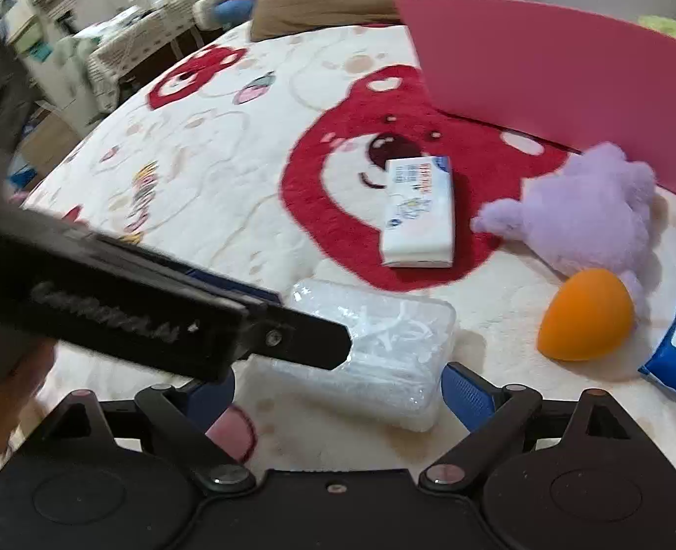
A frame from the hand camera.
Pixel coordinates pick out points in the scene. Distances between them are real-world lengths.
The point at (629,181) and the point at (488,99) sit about 120 millimeters from each other.
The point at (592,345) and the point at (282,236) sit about 204 millimeters from each other.
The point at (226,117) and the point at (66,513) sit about 460 millimeters from each other.
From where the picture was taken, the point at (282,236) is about 256 millimeters away.
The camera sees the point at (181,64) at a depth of 662 millimeters.
